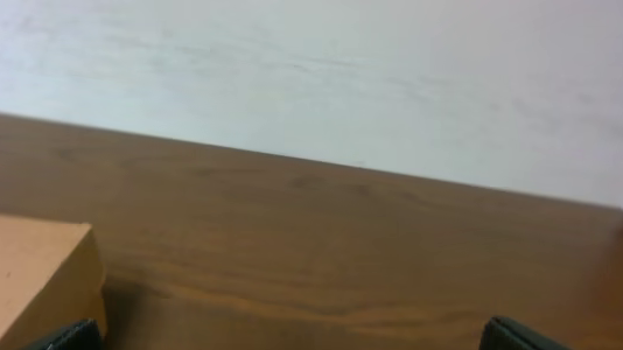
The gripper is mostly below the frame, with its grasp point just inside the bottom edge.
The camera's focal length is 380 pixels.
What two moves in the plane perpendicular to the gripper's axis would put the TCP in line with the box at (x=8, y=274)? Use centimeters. 14.0 left; 3.9 down
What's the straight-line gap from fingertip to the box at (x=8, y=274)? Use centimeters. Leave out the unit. 16.9
